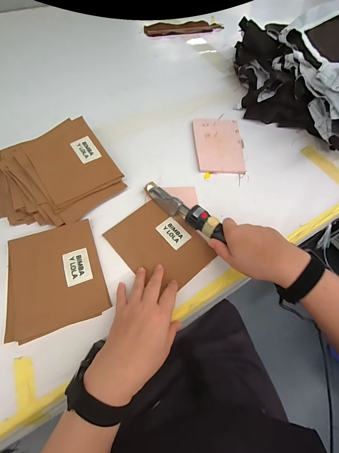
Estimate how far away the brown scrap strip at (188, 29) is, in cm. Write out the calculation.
Edge pixels: (143, 30), (222, 25)
True size ≈ 30.0 cm
Size in pixels = √((222 − 143)² + (30 − 25)²) = 79 px
Focal length ≈ 230 px
Distance from the camera = focal length × true size ÷ size in pixels = 230 × 30.0 ÷ 79 = 87.3 cm
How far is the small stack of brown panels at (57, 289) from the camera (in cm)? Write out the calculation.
Edge pixels: (4, 332), (111, 302)
True size ≈ 18.3 cm
Size in pixels = √((111 − 4)² + (332 − 302)²) = 111 px
Distance from the camera = focal length × true size ÷ size in pixels = 230 × 18.3 ÷ 111 = 37.9 cm
